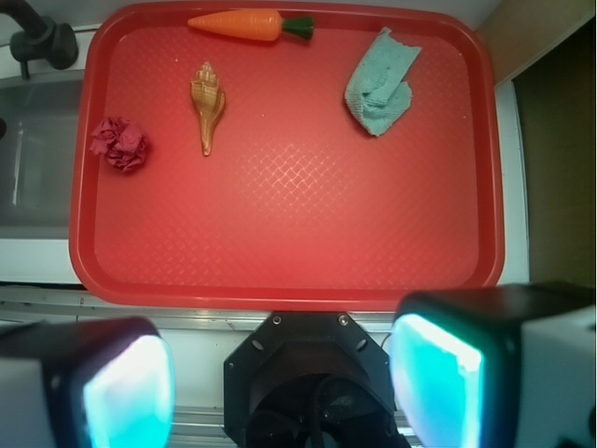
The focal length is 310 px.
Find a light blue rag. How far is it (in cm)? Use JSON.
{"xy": [379, 82], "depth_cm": 28.3}
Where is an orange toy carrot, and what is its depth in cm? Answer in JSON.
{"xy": [243, 24], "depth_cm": 28.8}
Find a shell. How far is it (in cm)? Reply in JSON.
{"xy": [208, 100], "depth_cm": 27.4}
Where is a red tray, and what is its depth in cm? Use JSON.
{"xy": [308, 261], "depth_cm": 29.0}
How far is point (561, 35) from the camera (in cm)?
21.9
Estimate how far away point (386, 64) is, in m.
0.29
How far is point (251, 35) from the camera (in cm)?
29.3
